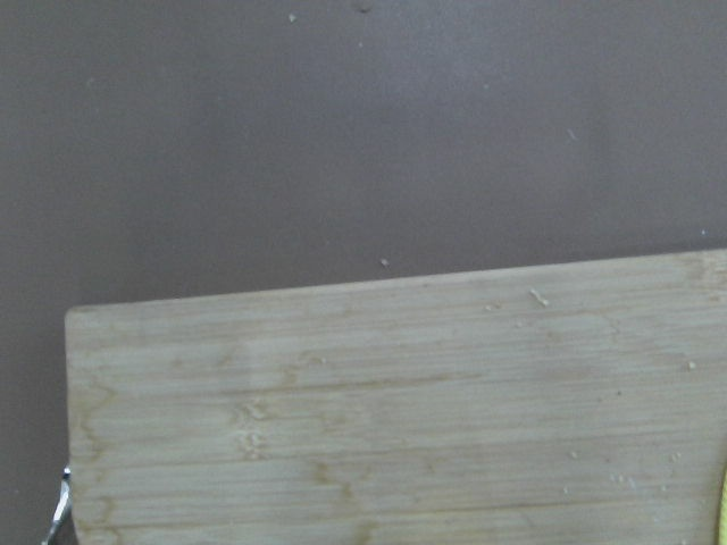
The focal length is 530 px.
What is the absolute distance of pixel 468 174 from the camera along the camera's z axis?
0.22 m

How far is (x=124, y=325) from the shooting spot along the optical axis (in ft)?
0.68

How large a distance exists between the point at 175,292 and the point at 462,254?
12.3cm

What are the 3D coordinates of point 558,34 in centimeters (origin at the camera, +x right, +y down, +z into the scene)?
(8.2, -10.1, 22.4)

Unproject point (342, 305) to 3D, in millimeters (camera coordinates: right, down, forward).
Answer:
(-9, 13, 201)

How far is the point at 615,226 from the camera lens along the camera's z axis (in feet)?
0.70

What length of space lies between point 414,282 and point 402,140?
6.5 centimetres

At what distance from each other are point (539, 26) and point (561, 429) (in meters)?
0.17

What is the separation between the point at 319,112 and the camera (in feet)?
0.75

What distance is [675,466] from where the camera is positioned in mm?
188

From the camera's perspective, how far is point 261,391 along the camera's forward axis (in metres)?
0.20

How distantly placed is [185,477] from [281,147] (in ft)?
0.46

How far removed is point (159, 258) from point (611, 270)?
0.18 meters

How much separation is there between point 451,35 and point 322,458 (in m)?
0.18

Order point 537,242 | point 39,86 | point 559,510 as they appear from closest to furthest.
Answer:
point 559,510
point 537,242
point 39,86

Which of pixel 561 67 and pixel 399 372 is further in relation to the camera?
pixel 561 67

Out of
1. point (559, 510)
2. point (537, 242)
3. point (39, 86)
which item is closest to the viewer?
point (559, 510)

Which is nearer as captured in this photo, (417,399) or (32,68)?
(417,399)

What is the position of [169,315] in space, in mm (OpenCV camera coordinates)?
(-76, 17, 206)

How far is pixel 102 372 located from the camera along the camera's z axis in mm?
205

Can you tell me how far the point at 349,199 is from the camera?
0.22 metres

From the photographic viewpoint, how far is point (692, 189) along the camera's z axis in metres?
0.21
